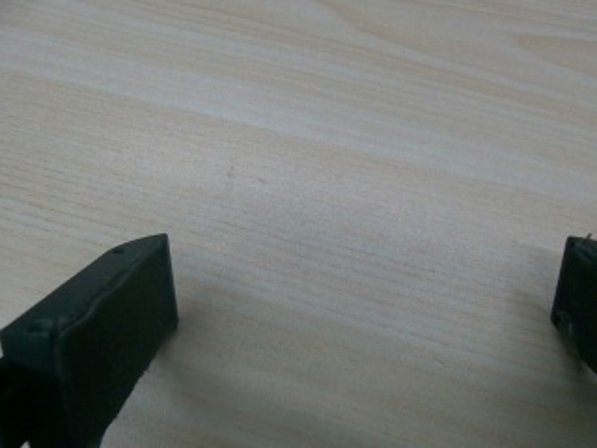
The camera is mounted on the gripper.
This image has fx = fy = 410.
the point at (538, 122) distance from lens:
12.9 centimetres
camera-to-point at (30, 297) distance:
10.8 centimetres
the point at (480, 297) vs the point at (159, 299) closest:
the point at (159, 299)
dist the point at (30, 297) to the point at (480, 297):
11.6 centimetres
